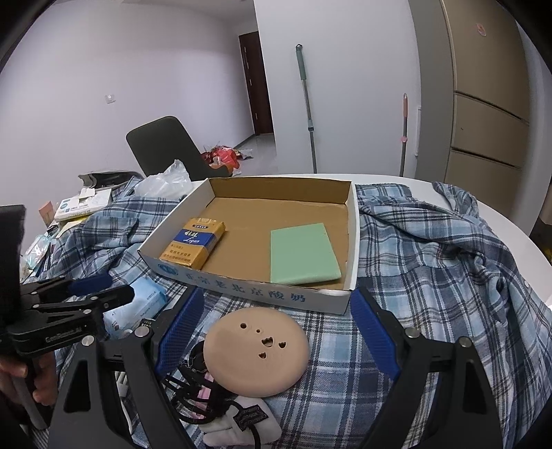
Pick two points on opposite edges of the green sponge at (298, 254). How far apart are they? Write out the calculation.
Physical span ~ 6.9 cm
Endpoints: (270, 259), (333, 250)
Apparent span = sqrt((333 - 270)**2 + (259 - 250)**2) = 64 px
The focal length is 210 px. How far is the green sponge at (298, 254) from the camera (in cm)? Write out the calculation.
Distance = focal length * physical span / apparent span = 210 * 6.9 / 64 = 22.6 cm
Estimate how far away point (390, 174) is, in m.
1.210
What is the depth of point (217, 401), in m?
0.113
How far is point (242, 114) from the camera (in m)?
3.339
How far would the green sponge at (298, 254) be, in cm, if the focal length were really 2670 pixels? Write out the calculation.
Distance = focal length * physical span / apparent span = 2670 * 6.9 / 64 = 287.9 cm
